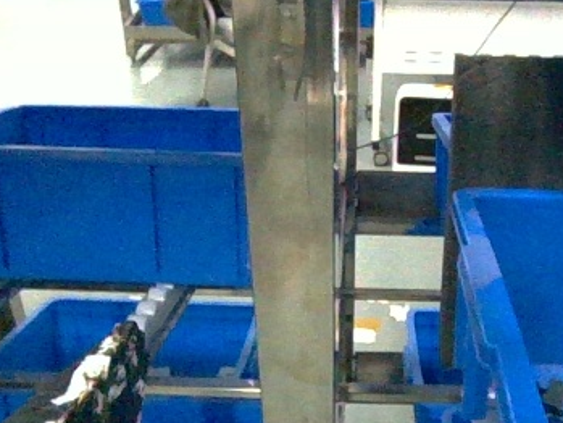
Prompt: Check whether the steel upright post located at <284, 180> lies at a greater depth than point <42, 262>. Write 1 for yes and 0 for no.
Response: 0

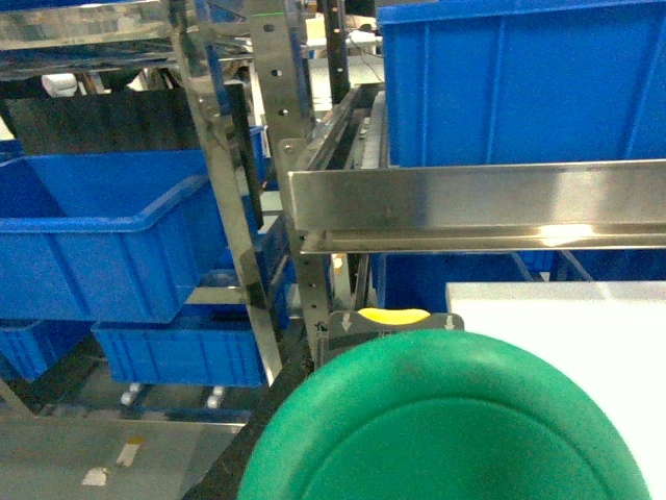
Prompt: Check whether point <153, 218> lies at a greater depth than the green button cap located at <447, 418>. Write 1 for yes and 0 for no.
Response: 1

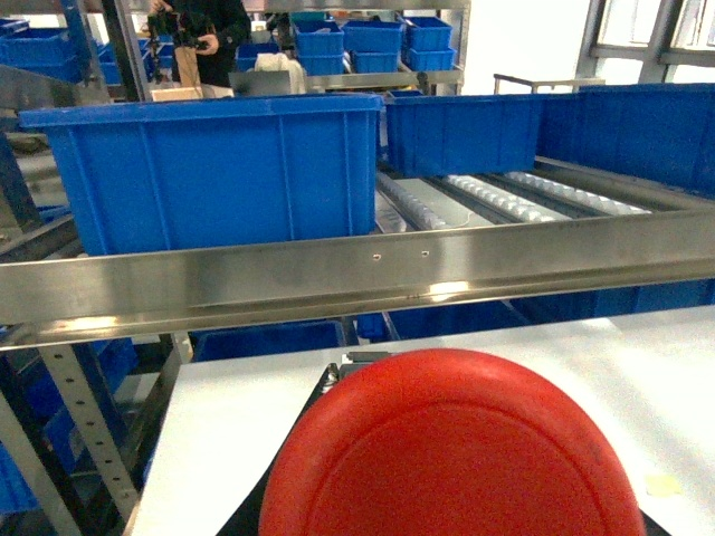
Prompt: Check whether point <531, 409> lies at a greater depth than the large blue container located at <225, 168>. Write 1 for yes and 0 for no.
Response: 0

